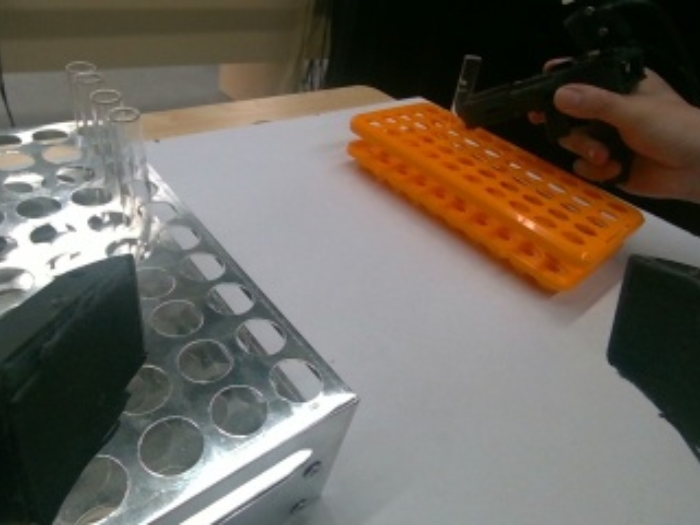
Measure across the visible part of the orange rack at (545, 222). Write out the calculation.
Real size: about 24.5 cm
Edges: (354, 117), (606, 257)
Size in pixels = sqrt((606 - 354)^2 + (257 - 117)^2) = 288 px
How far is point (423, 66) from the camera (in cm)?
140.4
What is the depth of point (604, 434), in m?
0.27
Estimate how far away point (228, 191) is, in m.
0.39
